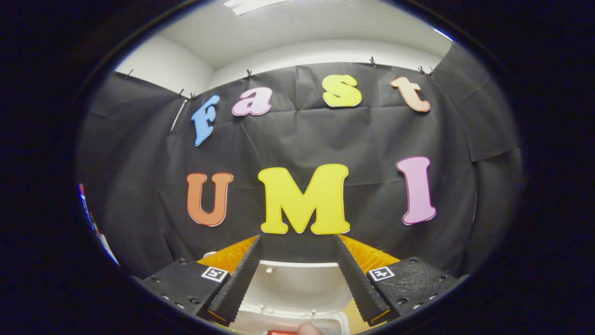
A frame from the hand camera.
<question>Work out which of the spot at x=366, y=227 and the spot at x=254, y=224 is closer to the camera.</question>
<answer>The spot at x=366, y=227.</answer>
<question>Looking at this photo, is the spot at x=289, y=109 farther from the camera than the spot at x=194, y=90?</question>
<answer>No.</answer>
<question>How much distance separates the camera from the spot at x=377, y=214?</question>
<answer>467 millimetres.</answer>
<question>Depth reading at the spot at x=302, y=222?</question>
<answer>522 millimetres.</answer>
